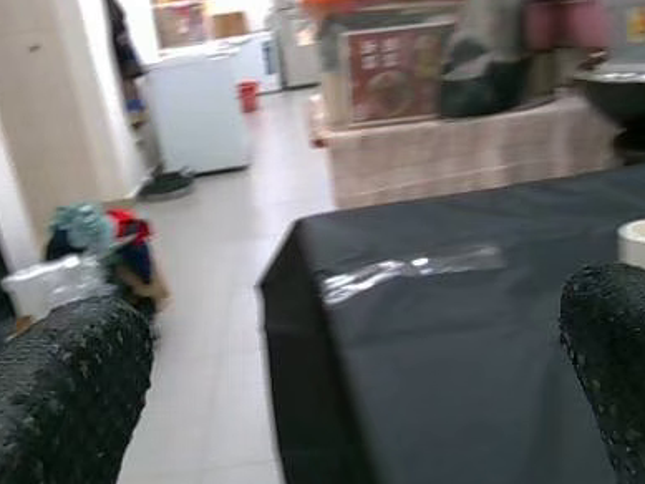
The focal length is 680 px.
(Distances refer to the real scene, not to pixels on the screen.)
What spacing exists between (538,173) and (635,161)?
340 mm

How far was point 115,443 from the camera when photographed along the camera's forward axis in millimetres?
87

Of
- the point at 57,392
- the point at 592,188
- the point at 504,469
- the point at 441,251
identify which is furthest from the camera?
the point at 592,188

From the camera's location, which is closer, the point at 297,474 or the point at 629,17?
the point at 297,474

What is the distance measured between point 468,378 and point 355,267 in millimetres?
228

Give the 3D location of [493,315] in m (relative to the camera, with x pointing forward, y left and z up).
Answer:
(0.537, -0.137, -0.059)

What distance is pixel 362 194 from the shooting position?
1.407 meters

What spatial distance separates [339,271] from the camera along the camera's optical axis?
66.2 cm

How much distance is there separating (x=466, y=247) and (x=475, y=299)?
11.9cm

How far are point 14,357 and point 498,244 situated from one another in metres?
0.639

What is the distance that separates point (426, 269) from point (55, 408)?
58.1 centimetres

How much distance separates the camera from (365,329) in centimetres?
54.3

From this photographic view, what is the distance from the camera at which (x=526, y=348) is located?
0.486 metres

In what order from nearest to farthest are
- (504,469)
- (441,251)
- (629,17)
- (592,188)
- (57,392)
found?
(57,392) < (504,469) < (441,251) < (592,188) < (629,17)

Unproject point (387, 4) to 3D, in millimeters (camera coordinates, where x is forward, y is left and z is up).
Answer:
(1301, -125, 453)

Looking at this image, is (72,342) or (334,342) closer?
(72,342)

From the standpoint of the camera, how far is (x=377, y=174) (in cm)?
139.4

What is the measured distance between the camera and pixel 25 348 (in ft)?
0.258

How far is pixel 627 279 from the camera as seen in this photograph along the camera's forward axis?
90mm

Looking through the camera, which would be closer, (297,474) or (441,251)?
(441,251)

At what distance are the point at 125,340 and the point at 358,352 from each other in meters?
0.428

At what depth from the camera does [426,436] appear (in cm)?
40.7

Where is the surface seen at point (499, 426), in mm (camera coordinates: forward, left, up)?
(407, -108, -112)
